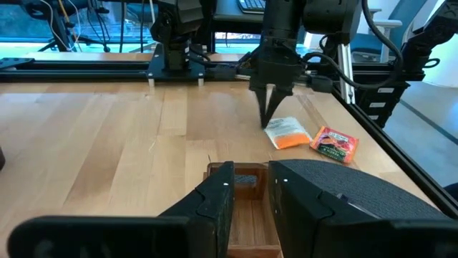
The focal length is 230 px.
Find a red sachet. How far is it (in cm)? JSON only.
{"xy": [333, 141], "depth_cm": 38.0}
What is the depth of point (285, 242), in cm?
8.3
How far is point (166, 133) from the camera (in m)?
0.383
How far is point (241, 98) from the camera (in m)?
0.486
